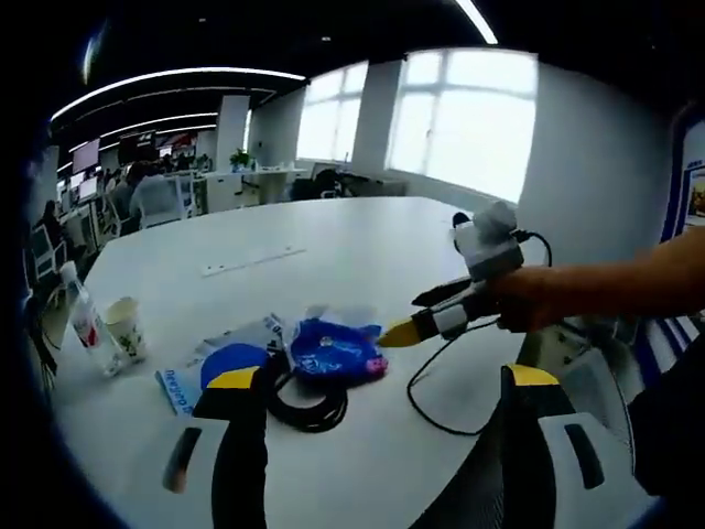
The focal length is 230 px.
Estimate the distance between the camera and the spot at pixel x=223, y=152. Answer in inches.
The estimated depth of the spot at pixel x=223, y=152 from the camera is 154.4 inches.
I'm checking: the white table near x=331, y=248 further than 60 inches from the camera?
No.
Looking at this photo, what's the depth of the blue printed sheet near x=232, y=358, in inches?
Judging by eye, the blue printed sheet near x=232, y=358 is 10.1 inches from the camera.
